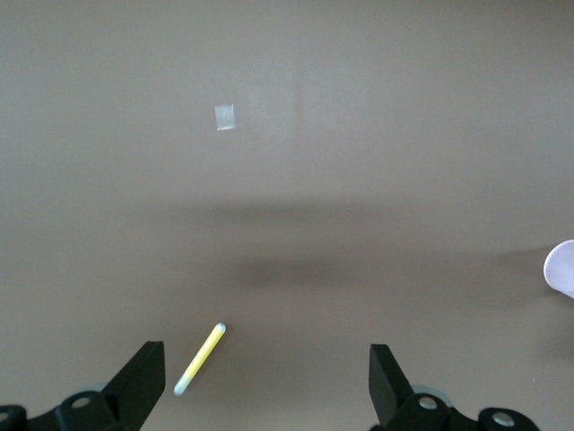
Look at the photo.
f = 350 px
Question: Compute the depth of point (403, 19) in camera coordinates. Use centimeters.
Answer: 43.2 cm

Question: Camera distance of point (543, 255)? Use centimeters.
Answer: 50.4 cm

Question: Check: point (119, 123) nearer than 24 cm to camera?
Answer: no

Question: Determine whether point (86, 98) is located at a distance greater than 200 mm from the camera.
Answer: yes

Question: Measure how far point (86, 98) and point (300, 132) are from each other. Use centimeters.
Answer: 28.0 cm

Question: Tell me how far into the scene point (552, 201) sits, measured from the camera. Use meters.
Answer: 0.486 m

